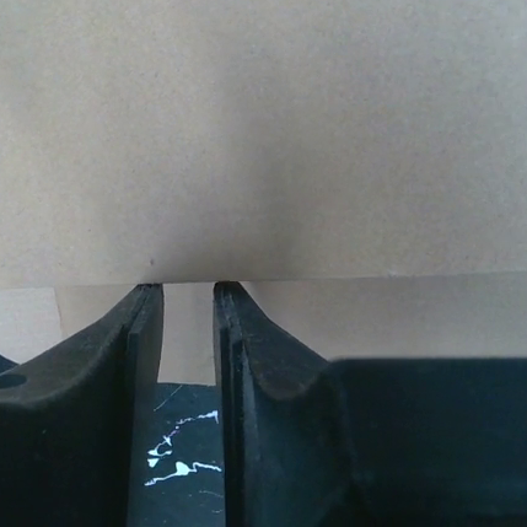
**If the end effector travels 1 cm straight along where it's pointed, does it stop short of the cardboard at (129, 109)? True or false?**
true

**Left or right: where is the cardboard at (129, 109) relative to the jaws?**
left

